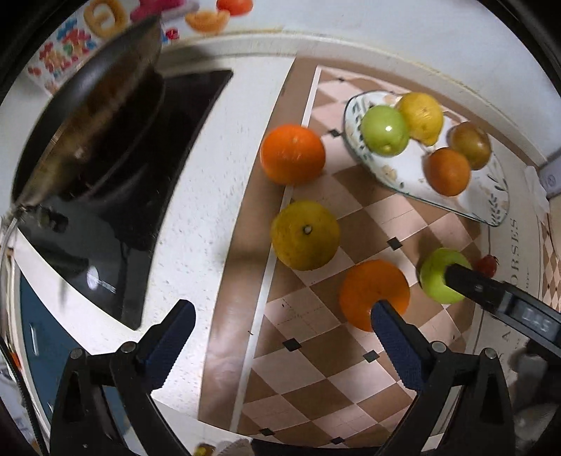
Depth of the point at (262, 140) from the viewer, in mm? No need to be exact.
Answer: Approximately 232 millimeters.
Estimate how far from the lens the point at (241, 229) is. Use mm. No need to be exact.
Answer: Approximately 211 millimeters.
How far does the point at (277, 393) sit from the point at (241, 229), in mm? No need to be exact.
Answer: Approximately 173 millimeters.
